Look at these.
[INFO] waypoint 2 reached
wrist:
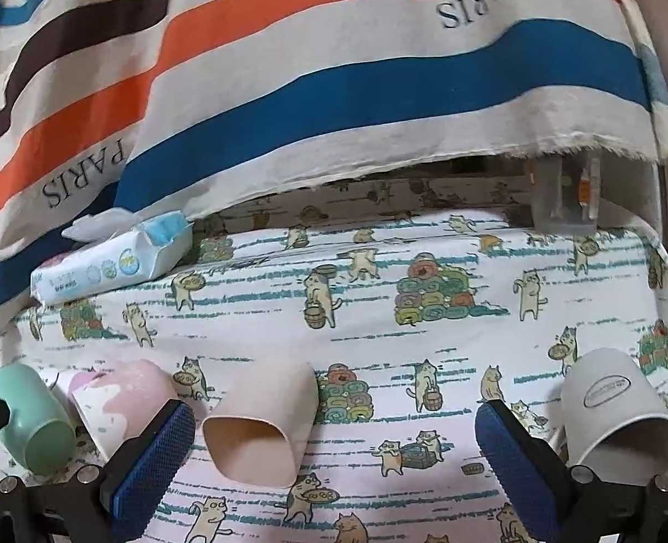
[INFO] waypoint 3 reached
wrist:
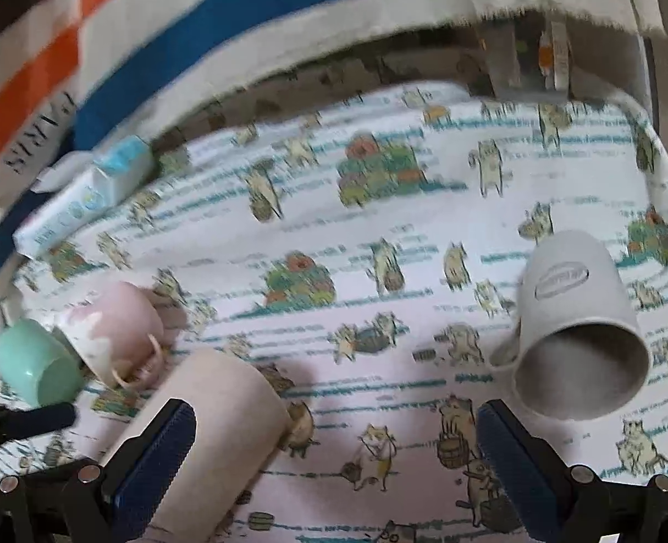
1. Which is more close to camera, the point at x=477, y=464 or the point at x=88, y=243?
point at x=477, y=464
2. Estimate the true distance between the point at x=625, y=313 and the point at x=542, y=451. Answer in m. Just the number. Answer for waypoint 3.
0.107
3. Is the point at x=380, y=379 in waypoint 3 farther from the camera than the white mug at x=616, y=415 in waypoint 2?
Yes.
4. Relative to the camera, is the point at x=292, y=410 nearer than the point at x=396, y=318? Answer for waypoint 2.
Yes.
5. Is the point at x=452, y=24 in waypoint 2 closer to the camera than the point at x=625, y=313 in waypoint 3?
No.
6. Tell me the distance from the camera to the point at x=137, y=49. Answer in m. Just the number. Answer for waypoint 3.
0.260
